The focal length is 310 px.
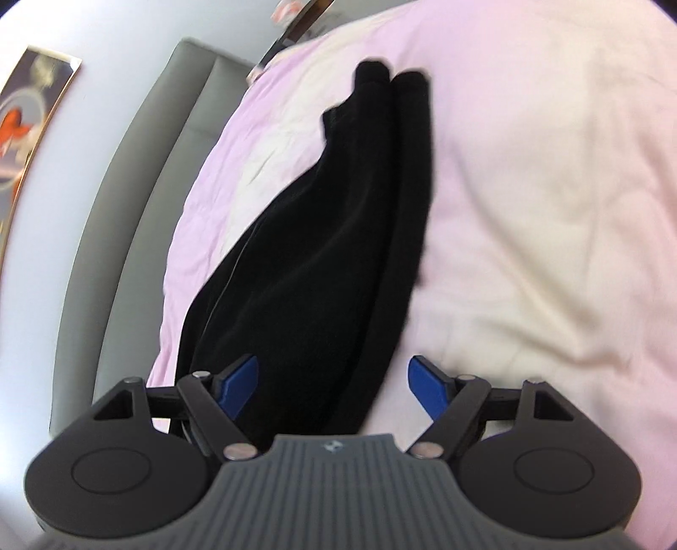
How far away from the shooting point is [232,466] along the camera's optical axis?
4.9 centimetres

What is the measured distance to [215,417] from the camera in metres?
0.068

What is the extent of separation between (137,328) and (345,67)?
1055 millimetres

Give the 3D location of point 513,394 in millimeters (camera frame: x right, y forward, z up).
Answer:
(53, 77, -32)

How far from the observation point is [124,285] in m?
0.940

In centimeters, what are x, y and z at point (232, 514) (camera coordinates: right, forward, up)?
(-1.6, 3.8, -3.7)

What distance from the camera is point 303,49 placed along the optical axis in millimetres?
497

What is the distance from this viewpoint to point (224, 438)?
60mm

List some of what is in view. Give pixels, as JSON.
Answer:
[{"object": "pale wall", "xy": [118, 25]}]

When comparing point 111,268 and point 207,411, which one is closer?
point 207,411

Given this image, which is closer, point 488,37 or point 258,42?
point 488,37

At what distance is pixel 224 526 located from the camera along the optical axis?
35 mm

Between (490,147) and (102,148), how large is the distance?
52.91 inches

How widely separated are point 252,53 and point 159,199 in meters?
0.738

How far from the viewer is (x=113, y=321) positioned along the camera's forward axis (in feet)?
3.135

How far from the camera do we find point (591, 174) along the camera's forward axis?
0.084 metres

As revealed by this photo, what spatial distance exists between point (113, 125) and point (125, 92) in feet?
0.488

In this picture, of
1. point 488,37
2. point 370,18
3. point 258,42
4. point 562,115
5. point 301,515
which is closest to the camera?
point 301,515
